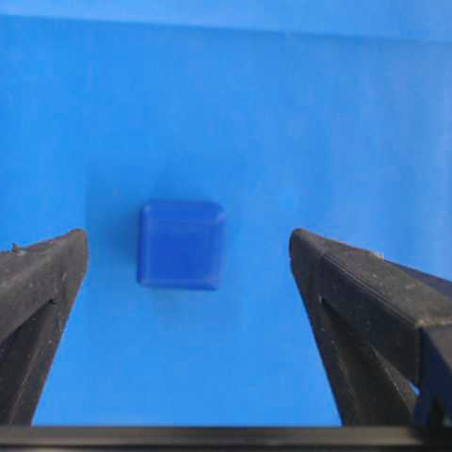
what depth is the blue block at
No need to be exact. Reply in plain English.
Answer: From the viewpoint of this photo, the blue block is 0.28 meters away.
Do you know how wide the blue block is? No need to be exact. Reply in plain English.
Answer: The real-world width of the blue block is close to 0.04 meters.
